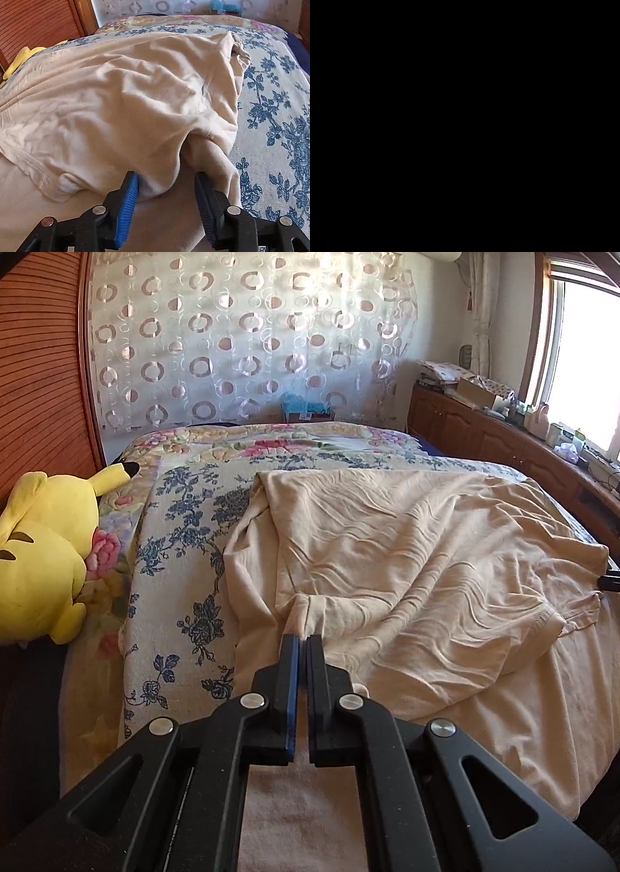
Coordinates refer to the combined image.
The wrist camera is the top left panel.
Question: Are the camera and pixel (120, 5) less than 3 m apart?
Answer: Yes

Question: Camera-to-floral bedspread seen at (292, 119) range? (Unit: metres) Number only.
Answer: 0.148

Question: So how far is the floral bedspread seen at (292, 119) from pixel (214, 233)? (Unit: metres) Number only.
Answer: 0.156

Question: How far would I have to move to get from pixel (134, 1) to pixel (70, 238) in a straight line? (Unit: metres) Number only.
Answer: 2.212

